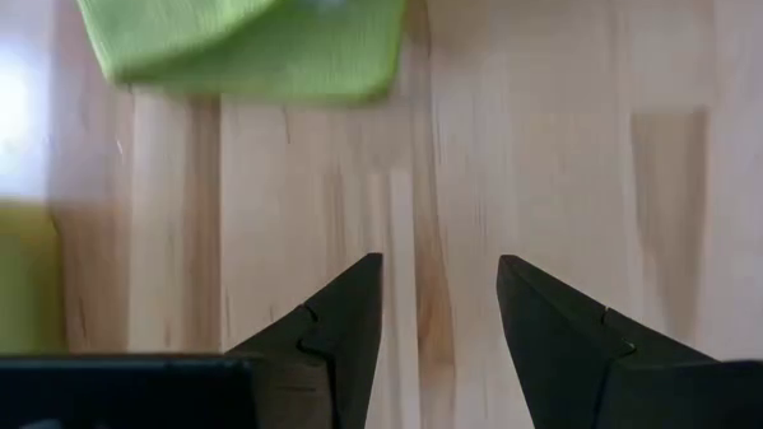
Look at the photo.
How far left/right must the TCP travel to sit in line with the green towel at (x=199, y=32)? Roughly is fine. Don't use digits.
Ten centimetres to the left

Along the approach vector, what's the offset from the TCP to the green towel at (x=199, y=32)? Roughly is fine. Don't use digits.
Eight centimetres

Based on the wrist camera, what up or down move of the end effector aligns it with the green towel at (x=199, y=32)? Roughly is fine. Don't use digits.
Six centimetres up

